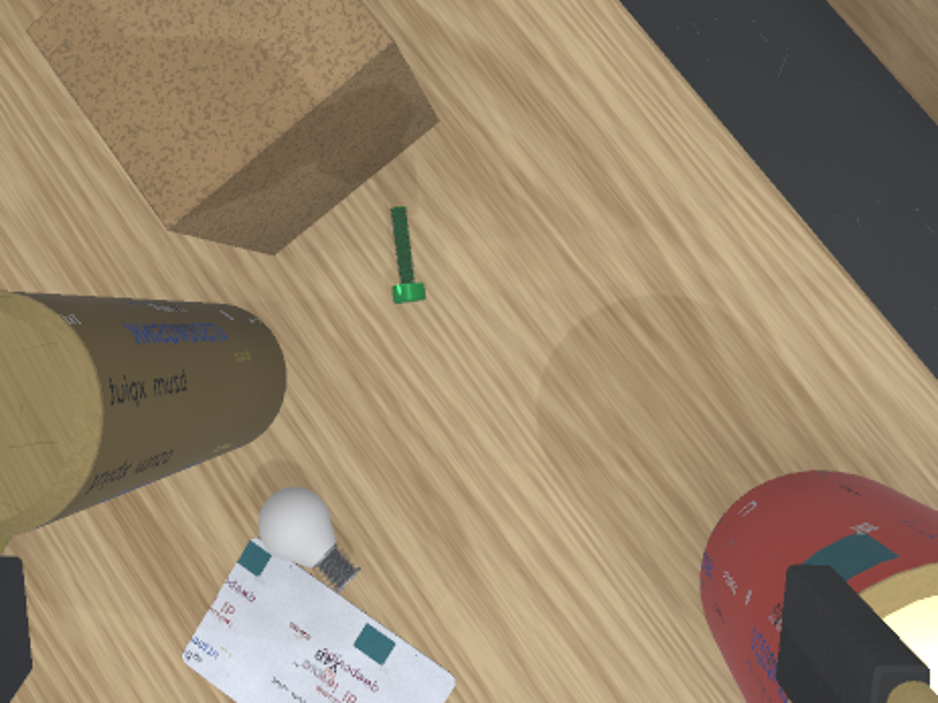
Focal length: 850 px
1. How far is the card at <319, 671> laterally from where the fingertips are (cm)? Roughly is fine.
Something like 3 cm to the left.
2. Estimate the distance from the fingertips to the can at <748, 620>. (in cm) Roughly is fine.
13 cm away.
3. Before grasping the bulb at <304, 533>, does the gripper need to go left? Write 1 for yes and 0 for no.
1
4. Gripper-frame vertical error to the bolt at <404, 260> (cm)? Roughly is fine.
Roughly 2 cm up.
5. For alignment with the box at <233, 65>, what lateral step should the arm take (cm)? Roughly is fine.
Looks like 4 cm to the left.
